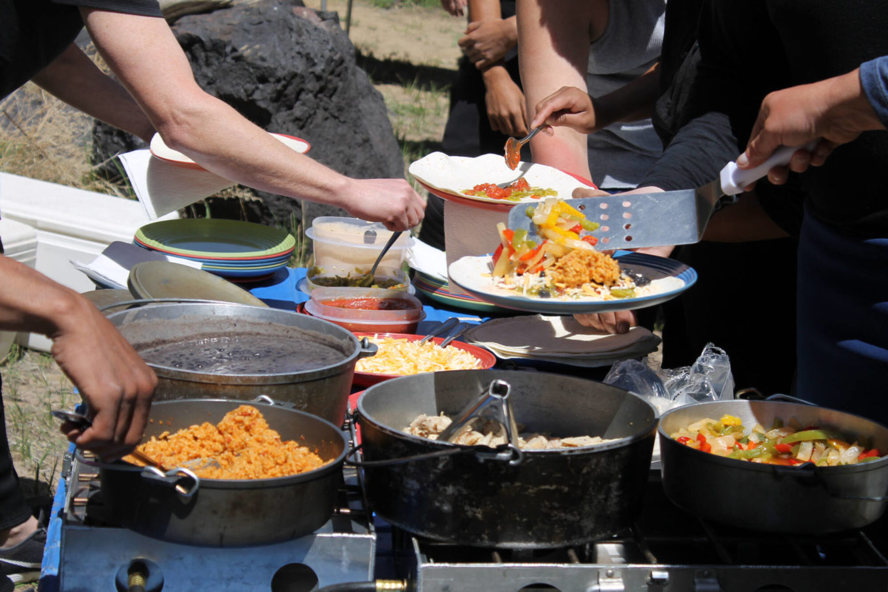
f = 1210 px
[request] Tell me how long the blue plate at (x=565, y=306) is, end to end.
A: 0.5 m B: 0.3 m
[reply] B
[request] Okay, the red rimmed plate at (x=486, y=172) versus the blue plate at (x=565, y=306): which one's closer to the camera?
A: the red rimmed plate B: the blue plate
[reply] B
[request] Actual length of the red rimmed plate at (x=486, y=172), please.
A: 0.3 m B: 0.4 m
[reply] A
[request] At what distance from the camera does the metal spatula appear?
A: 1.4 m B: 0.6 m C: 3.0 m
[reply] A
